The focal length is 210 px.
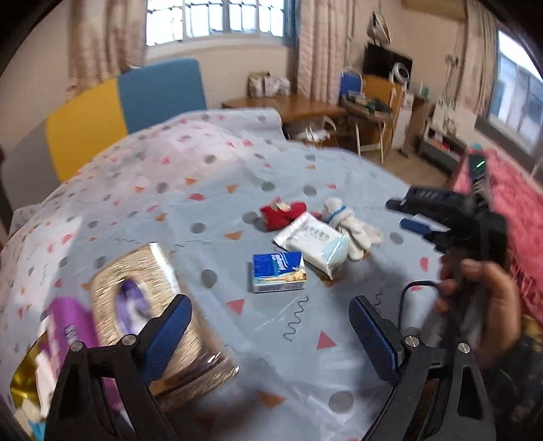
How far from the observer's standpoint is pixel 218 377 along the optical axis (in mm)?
174

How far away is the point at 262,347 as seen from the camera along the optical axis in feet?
0.78

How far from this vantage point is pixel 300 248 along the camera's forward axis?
324 millimetres

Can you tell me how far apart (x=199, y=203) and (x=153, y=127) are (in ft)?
1.62

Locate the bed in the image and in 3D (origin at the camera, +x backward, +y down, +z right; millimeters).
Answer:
(356, 176), at (-500, -159, 230)

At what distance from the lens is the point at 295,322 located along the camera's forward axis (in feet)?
0.86

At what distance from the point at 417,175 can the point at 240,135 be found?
5.863ft

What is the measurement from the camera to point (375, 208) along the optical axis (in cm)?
41.9

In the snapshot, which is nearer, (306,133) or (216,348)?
(216,348)

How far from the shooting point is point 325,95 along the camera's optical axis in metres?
1.17

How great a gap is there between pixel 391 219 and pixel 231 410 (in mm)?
449

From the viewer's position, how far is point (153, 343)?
0.07 metres

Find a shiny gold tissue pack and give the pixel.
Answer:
(163,305)

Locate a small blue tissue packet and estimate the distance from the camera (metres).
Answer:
(278,273), 0.286 metres

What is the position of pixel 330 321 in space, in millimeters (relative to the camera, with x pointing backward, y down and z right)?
(-260, 116, 83)

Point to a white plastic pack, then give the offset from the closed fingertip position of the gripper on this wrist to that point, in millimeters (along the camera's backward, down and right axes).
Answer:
(311,239), offset (-193, -31, 65)

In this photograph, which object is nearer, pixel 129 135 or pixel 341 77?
pixel 129 135

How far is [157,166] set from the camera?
0.49m

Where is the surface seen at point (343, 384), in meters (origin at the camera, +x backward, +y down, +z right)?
(-0.198, 0.182, 0.091)

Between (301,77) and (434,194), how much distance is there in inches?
54.53

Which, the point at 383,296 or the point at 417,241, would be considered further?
the point at 417,241
